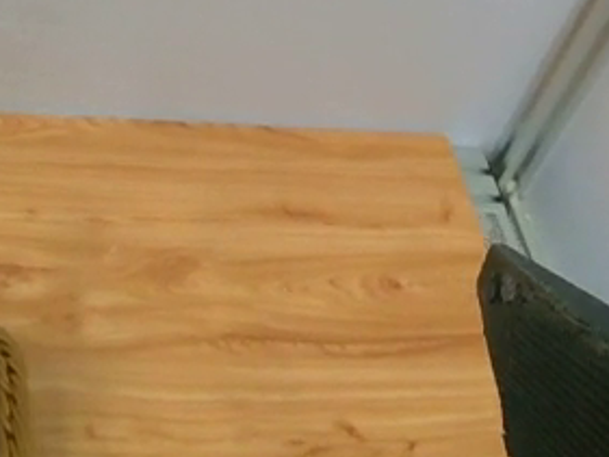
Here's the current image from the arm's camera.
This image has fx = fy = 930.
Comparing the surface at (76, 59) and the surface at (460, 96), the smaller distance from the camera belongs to the surface at (76, 59).
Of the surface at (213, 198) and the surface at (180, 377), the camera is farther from the surface at (213, 198).
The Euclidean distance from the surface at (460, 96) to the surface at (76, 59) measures 308 mm.
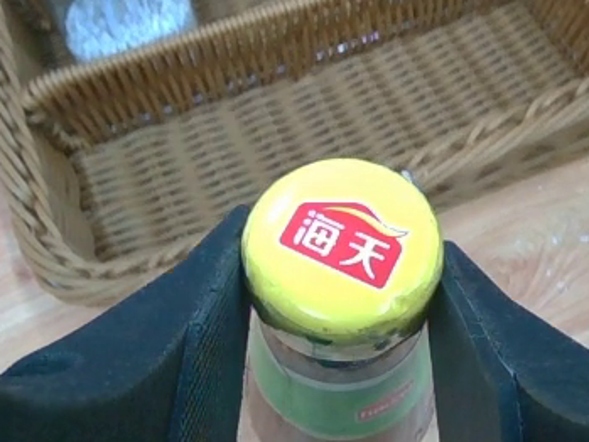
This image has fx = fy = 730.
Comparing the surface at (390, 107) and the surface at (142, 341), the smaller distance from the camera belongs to the surface at (142, 341).
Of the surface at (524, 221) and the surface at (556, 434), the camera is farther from the surface at (524, 221).
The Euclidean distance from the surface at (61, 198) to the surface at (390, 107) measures 159 mm.
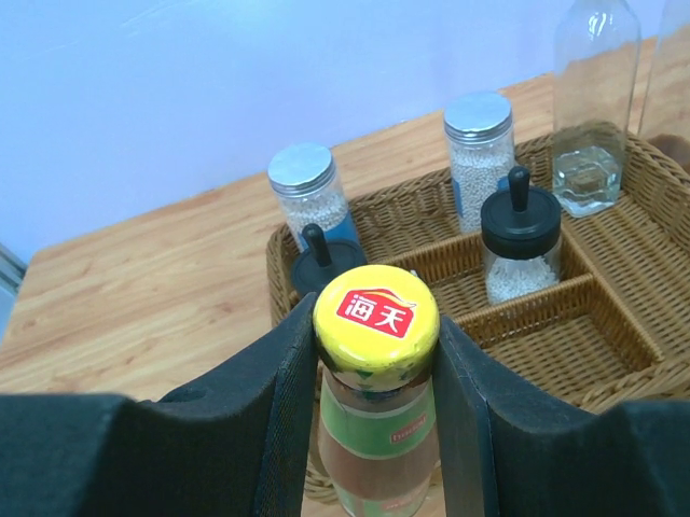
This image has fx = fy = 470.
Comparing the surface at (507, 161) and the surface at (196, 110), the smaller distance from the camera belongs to the surface at (507, 161).
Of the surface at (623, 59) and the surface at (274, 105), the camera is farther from the surface at (274, 105).
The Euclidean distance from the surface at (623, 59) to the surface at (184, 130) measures 523 mm.
